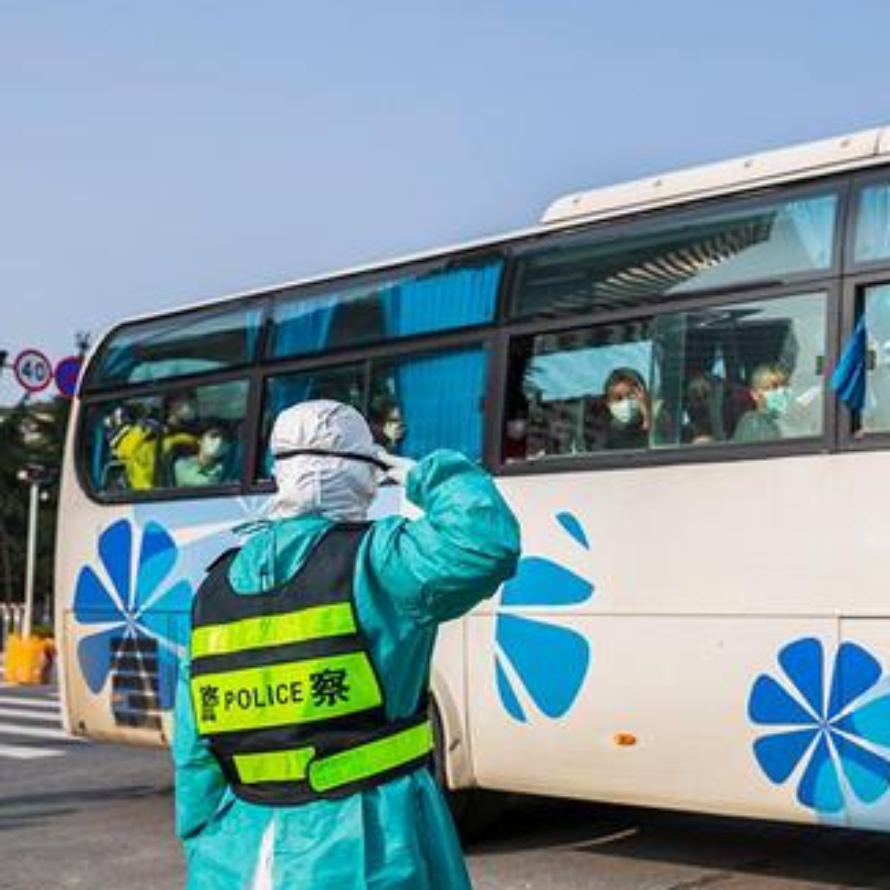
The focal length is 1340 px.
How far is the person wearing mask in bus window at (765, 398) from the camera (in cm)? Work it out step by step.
Opposite edges: (773, 363), (757, 441)
Actual span ≈ 38.8 cm
Apparent span = √((773 - 757)² + (441 - 363)²) = 80 px
Depth = focal length × actual span / apparent span = 1340 × 38.8 / 80 = 649.9 cm
